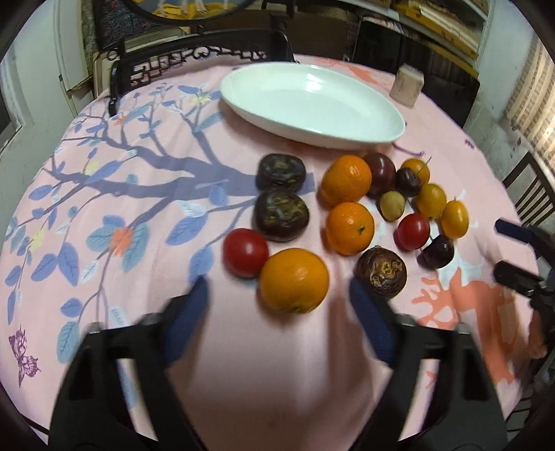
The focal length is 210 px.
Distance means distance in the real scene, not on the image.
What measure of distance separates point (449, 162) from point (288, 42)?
39.5 centimetres

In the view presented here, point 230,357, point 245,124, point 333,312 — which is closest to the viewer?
point 230,357

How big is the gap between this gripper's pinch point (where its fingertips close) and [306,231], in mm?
46

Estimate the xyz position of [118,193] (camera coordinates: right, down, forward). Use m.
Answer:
(-0.155, -0.026, 0.165)

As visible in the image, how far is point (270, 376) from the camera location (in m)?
0.10

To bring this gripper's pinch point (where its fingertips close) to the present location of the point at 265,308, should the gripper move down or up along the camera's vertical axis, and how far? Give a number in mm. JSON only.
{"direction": "down", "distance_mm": 21}

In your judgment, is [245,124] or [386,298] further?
[245,124]

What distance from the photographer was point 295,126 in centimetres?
17.4

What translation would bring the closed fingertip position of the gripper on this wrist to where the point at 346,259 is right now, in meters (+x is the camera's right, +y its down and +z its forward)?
(0.052, -0.005, 0.021)

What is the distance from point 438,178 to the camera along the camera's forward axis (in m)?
0.23

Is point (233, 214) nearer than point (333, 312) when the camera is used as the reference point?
No

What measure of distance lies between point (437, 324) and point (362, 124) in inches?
10.20

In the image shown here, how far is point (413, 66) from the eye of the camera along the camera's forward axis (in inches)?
54.84

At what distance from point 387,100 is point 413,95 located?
16.0 cm

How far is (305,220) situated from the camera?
15.1cm

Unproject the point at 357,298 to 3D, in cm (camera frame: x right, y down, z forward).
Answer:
(4.1, 4.0, 9.9)

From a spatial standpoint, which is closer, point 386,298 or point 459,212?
point 386,298

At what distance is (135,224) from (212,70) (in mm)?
367

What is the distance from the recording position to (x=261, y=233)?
6.01 inches

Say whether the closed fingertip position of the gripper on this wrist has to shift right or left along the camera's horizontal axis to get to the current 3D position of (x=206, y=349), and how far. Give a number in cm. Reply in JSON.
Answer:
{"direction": "left", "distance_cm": 4.3}

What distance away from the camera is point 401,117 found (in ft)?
0.78

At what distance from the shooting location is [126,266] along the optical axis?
129 mm

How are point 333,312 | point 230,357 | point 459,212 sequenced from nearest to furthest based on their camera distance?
point 230,357
point 333,312
point 459,212

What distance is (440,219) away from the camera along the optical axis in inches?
7.27

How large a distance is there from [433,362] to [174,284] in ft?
0.67

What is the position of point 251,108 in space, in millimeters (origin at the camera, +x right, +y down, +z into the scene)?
(-34, -144, 247)

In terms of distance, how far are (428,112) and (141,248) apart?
1.956 feet
